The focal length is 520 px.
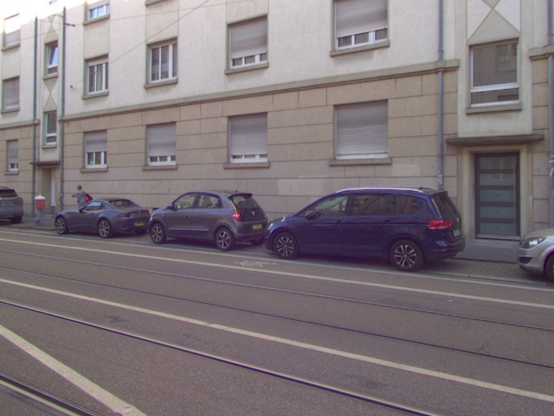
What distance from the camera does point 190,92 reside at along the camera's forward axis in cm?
1890

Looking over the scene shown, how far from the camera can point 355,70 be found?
1534 centimetres

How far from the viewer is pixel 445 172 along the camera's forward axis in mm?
14108

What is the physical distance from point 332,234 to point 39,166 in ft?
58.9

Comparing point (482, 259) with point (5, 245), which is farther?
point (5, 245)

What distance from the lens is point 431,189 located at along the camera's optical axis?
11.6 m

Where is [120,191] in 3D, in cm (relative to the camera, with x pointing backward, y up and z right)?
(-2102, 67, -652)

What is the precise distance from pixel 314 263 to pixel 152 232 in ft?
17.9

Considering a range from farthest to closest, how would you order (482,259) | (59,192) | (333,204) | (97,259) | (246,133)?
(59,192), (246,133), (333,204), (482,259), (97,259)

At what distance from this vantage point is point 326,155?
628 inches

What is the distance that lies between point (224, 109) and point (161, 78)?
388 centimetres

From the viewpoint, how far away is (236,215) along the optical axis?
13378 mm

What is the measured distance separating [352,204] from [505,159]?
4.98 m

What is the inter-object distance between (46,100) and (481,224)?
65.8 ft

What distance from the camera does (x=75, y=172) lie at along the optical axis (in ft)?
74.6

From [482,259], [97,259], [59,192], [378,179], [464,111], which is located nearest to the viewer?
[97,259]

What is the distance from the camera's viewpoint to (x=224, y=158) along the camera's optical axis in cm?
1808

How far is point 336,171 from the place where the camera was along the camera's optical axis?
15777mm

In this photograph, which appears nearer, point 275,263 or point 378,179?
point 275,263

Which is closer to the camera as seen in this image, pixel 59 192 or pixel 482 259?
pixel 482 259

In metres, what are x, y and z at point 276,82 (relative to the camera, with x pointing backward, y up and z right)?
(-16.81, 3.98, -0.03)

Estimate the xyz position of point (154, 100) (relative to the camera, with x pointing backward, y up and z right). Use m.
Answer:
(-19.93, 4.12, -4.86)

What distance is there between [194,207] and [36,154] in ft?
47.5
